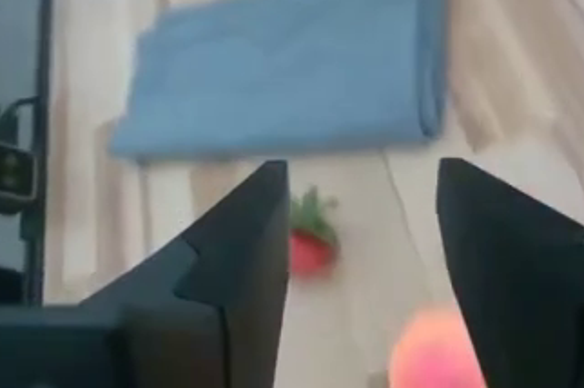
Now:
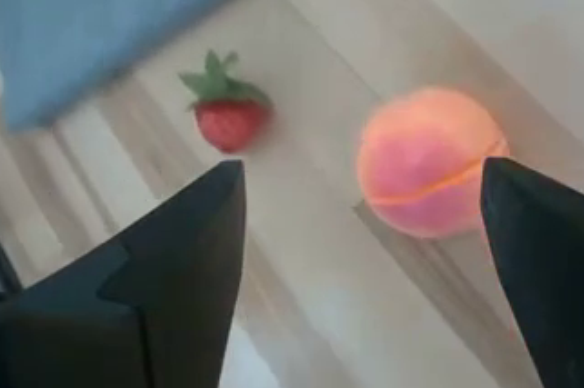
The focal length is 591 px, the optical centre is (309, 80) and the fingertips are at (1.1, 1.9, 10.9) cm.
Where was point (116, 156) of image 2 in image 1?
[182, 217]
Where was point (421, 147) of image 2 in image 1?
[454, 362]
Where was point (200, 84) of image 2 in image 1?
[294, 209]
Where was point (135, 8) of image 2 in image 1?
[266, 117]
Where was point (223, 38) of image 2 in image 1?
[328, 181]
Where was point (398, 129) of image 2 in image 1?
[438, 337]
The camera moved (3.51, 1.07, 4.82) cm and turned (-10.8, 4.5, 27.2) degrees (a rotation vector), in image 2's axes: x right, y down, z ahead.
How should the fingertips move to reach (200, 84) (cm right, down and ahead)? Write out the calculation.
In image 1: (294, 209)
Lens distortion: small
Without the rotation = (294, 209) rotated by (10.8, -4.5, -27.2) degrees = (284, 103)
Parallax in x = 284 - 200 = 84 px
Pixels from centre = 284 - 309 = -25 px
Depth = (focal length * move right - pixels from centre * move ahead) / parallax = (591 * 3.51 - (-25) * 4.82) / 84 = (2074.41 - (-120.5)) / 84 = 2194.91 / 84 = 26.1 cm
Right of the camera = (x - centre x) * depth / focal length = (200 - 309) * 26.1 / 591 = -4.8 cm
Down from the camera = (y - centre y) * depth / focal length = (84 - 80) * 26.1 / 591 = 0.2 cm
From the fingertips = (right, down, depth) - fingertips = (-4.8, 0.2, 26.1) - (1.1, 1.9, 10.9) = (-5.9, -1.7, 15.2) cm
Would closing now pinch that exact spot? no
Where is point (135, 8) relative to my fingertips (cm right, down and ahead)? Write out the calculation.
In image 1: (266, 117)
Lens distortion: small
Without the rotation = (266, 117) rotated by (10.8, -4.5, -27.2) degrees = (216, 36)
Parallax in x = 216 - 135 = 81 px
Pixels from centre = 216 - 309 = -93 px
Depth = (focal length * move right - pixels from centre * move ahead) / parallax = (591 * 3.51 - (-93) * 4.82) / 81 = (2074.41 - (-448.26)) / 81 = 2522.67 / 81 = 31.1 cm
Right of the camera = (x - centre x) * depth / focal length = (135 - 309) * 31.1 / 591 = -9.2 cm
Down from the camera = (y - centre y) * depth / focal length = (8 - 80) * 31.1 / 591 = -3.8 cm
From the fingertips = (right, down, depth) - fingertips = (-9.2, -3.8, 31.1) - (1.1, 1.9, 10.9) = (-10.3, -5.7, 20.2) cm
Would closing now pinch that exact spot? no
